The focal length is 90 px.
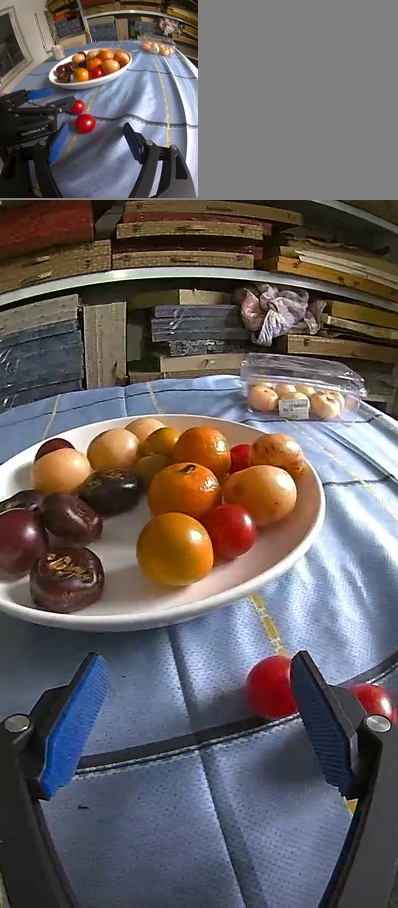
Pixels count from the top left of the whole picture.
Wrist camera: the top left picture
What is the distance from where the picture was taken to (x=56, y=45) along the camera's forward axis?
43.1cm

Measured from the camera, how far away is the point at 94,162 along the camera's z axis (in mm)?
106

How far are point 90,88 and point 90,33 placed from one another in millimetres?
1330

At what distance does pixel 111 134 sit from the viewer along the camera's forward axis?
0.131m

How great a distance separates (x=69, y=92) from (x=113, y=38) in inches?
50.55

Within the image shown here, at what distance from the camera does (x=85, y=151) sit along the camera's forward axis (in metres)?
0.121

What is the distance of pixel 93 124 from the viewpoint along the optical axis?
0.136 m

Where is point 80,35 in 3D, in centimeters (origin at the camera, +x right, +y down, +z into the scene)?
(-26.0, -94.0, 113.1)

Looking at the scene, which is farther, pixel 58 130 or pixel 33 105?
pixel 33 105

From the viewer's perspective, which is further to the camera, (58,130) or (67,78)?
(67,78)

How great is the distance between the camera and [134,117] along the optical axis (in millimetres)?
139

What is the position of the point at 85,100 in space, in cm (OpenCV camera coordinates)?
(-2.9, 0.2, 19.8)

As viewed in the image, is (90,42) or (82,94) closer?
(82,94)

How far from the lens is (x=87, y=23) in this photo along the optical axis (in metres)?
1.044

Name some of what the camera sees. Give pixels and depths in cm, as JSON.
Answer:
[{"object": "smaller tomato", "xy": [77, 107], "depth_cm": 15.9}, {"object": "larger tomato", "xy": [85, 125], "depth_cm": 12.9}]

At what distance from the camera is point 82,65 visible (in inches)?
10.94

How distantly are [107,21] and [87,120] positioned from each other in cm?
138.9

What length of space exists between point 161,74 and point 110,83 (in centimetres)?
15.2
